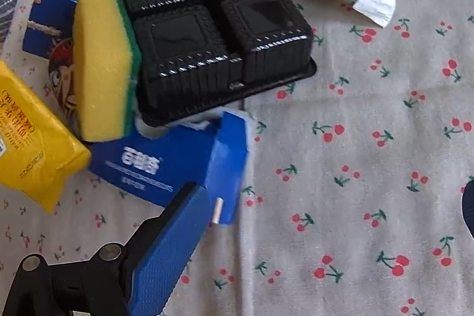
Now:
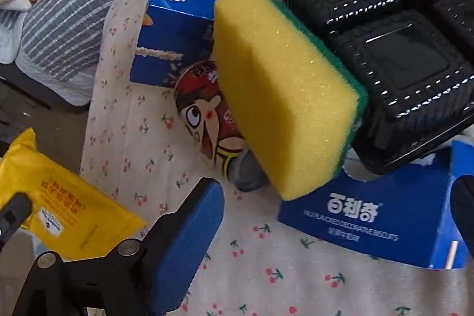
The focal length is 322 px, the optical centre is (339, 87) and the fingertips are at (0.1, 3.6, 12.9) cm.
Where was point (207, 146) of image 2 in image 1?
[60, 101]
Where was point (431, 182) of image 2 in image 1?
[200, 144]
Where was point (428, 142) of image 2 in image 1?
[197, 110]
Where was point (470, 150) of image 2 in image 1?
[240, 123]
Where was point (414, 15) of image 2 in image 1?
[201, 9]
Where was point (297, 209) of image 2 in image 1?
[100, 158]
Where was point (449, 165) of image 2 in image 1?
[216, 132]
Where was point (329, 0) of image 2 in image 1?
out of view
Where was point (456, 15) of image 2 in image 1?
[236, 11]
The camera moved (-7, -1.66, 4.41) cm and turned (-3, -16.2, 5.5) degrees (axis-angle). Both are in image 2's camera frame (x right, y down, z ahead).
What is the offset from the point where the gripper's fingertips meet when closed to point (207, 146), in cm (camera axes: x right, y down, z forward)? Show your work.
In image 1: (60, 101)
Lens distortion: too large to triangulate
Depth by eye ≈ 17.4 cm
Right of the camera ≈ -7.7 cm
Down from the camera ≈ 3.5 cm
Offset = (right, down, depth) - fingertips = (-7.7, 3.5, 17.4) - (0.1, 3.6, 12.9) = (-7.8, -0.1, 4.5) cm
Between the fingers? no
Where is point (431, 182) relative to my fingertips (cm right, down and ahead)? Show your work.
In image 1: (200, 144)
Lens distortion: too large to triangulate
Depth by eye ≈ 14.5 cm
Right of the camera ≈ 4.4 cm
Down from the camera ≈ 4.6 cm
Offset = (right, down, depth) - fingertips = (4.4, 4.6, 14.5) - (0.1, 3.6, 12.9) = (4.3, 1.0, 1.6) cm
Between the fingers? maybe
